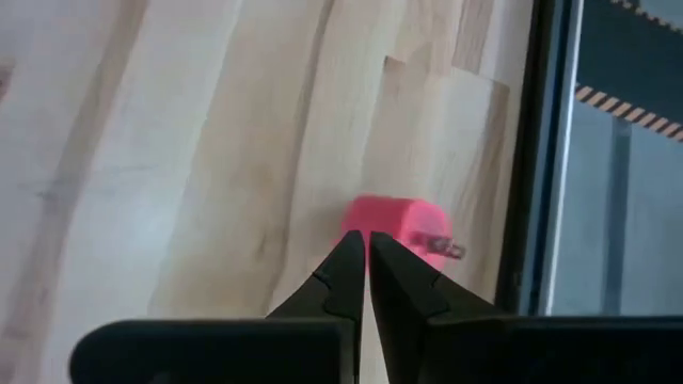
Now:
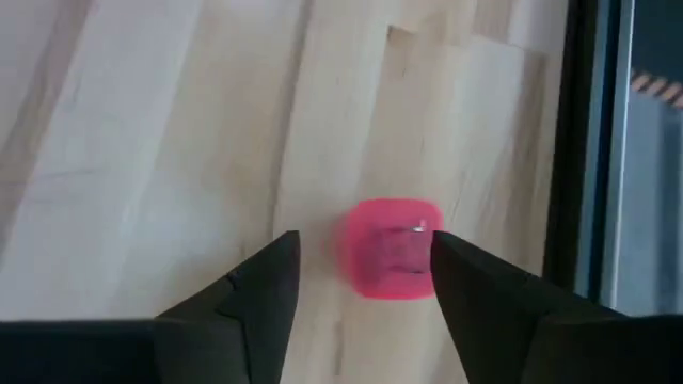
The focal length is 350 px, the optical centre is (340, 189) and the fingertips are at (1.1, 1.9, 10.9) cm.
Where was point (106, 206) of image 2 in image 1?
[152, 199]
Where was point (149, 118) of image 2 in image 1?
[189, 124]
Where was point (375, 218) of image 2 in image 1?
[374, 212]
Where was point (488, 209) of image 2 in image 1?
[460, 209]
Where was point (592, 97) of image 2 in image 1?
[543, 121]
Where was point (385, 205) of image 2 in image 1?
[382, 201]
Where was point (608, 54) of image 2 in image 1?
[556, 82]
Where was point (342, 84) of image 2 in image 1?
[347, 102]
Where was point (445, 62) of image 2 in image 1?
[430, 87]
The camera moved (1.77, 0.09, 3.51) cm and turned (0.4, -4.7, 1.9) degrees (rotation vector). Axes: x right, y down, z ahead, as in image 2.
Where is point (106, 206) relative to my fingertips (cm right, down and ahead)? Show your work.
Match in image 1: (152, 199)
Lens distortion: small
With the camera's turn undone = (152, 199) rotated by (-0.4, 4.7, -1.9) degrees = (188, 207)
Parallax in x = 188 - 106 = 82 px
Pixels from centre = 188 - 340 = -152 px
Depth = (focal length * move right - pixels from centre * move ahead) / parallax = (350 * 1.77 - (-152) * 3.51) / 82 = (619.5 - (-533.52)) / 82 = 1153.02 / 82 = 14.1 cm
Right of the camera = (x - centre x) * depth / focal length = (106 - 340) * 14.1 / 350 = -9.4 cm
Down from the camera = (y - centre y) * depth / focal length = (206 - 189) * 14.1 / 350 = 0.7 cm
From the fingertips = (right, down, depth) - fingertips = (-9.4, 0.7, 14.1) - (1.1, 1.9, 10.9) = (-10.5, -1.2, 3.2) cm
Would the fingertips close on that exact spot? no
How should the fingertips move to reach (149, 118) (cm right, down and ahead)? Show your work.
Match in image 1: (189, 124)
Lens distortion: small
With the camera's turn undone = (189, 124) rotated by (-0.4, 4.7, -1.9) degrees = (220, 133)
Parallax in x = 220 - 149 = 71 px
Pixels from centre = 220 - 340 = -120 px
Depth = (focal length * move right - pixels from centre * move ahead) / parallax = (350 * 1.77 - (-120) * 3.51) / 71 = (619.5 - (-421.2)) / 71 = 1040.7 / 71 = 14.7 cm
Right of the camera = (x - centre x) * depth / focal length = (149 - 340) * 14.7 / 350 = -8.0 cm
Down from the camera = (y - centre y) * depth / focal length = (118 - 189) * 14.7 / 350 = -3.0 cm
From the fingertips = (right, down, depth) - fingertips = (-8.0, -3.0, 14.7) - (1.1, 1.9, 10.9) = (-9.1, -4.9, 3.8) cm
Would the fingertips close on that exact spot? no
